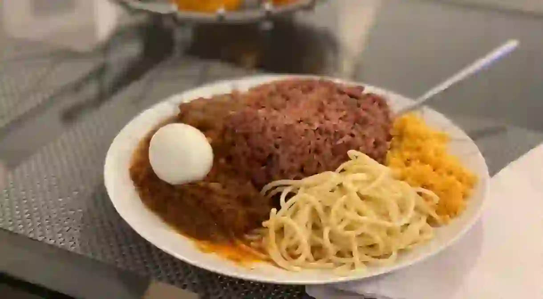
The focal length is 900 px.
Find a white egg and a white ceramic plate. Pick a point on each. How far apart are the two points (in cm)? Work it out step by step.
White egg: pixel (180, 153), depth: about 57.4 cm
White ceramic plate: pixel (269, 271), depth: about 54.8 cm
Offset across the image: about 9.1 cm
Depth offset = 57.4 - 54.8 = 2.6 cm
Total distance = sqrt(offset across the image^2 + depth offset^2) = sqrt(9.1^2 + 2.6^2) = 9.5 cm
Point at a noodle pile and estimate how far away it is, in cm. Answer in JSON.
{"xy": [346, 217], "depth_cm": 58.4}
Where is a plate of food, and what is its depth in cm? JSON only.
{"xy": [294, 178], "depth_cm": 60.4}
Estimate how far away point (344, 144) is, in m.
0.622
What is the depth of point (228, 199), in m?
0.583
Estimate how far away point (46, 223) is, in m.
0.606
